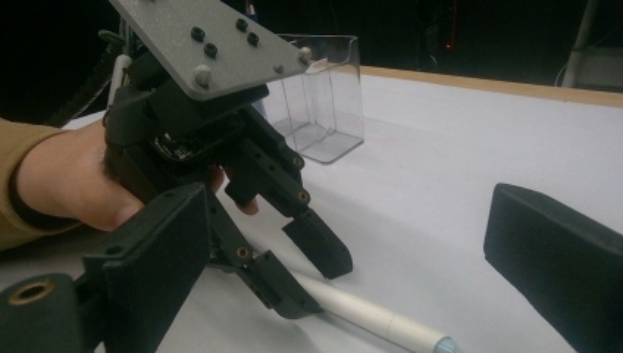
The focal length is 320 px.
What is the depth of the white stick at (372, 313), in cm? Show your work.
Real size ≈ 1.2 cm
Edges: (366, 328), (376, 305)
Apparent size = sqrt((376 - 366)^2 + (328 - 305)^2) = 25 px
Depth = focal length * real size / apparent size = 320 * 1.2 / 25 = 15.4 cm
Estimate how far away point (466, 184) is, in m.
0.245
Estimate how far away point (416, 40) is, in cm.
161.4
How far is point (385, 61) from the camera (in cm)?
163.2
